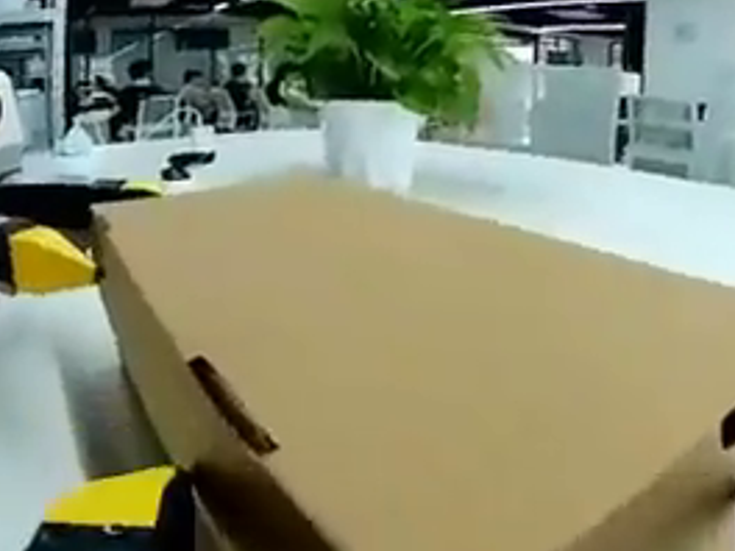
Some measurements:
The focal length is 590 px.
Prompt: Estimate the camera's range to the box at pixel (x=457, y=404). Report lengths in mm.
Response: It's about 106 mm away.

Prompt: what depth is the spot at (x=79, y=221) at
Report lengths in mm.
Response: Looks like 325 mm.

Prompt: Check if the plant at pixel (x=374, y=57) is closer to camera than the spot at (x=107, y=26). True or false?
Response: true

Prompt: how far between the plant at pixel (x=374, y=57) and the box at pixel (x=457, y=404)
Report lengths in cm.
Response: The distance is about 70.2 cm.

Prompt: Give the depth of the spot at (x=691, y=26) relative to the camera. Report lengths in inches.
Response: The camera is 165.1 in from the spot at (x=691, y=26).

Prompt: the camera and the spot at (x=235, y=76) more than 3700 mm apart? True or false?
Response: true

